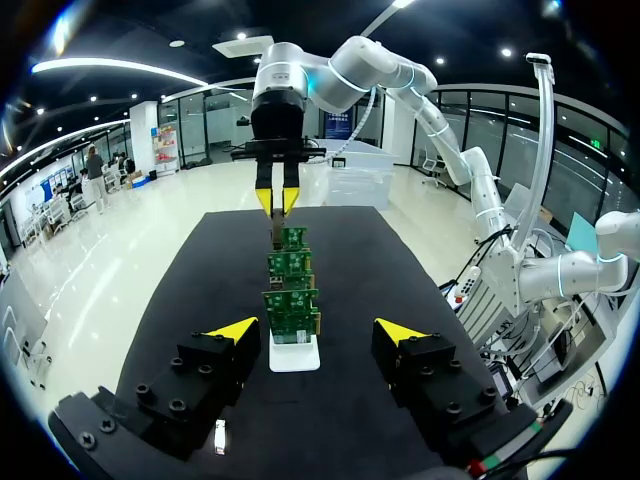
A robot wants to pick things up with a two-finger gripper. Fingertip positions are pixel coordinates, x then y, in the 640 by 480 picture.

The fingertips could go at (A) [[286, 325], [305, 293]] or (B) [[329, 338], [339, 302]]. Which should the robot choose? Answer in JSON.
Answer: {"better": "A", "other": "misses"}

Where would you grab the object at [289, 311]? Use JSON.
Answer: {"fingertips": [[257, 308], [326, 308]]}

